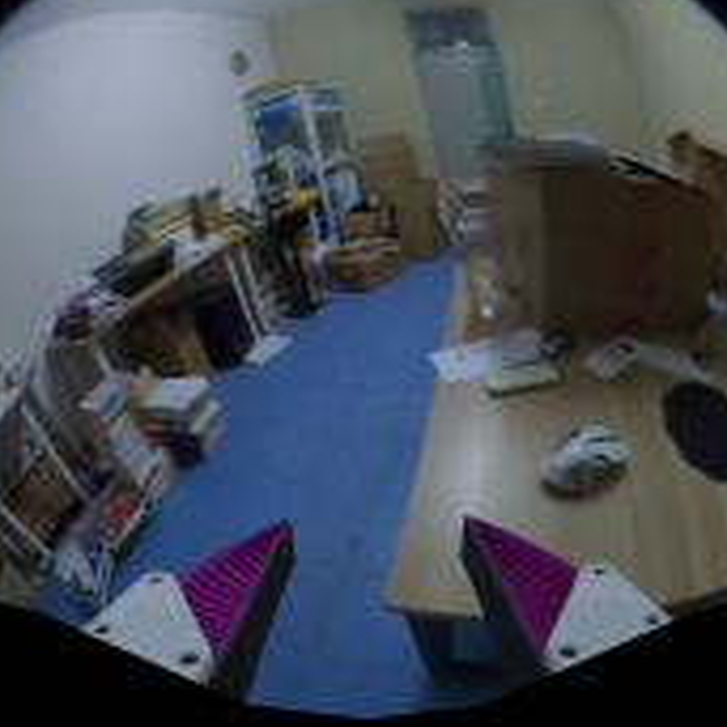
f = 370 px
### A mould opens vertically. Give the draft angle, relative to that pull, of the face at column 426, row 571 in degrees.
90

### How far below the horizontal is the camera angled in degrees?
33

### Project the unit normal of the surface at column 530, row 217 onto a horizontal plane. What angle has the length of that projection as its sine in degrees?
90

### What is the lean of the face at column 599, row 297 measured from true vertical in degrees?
1

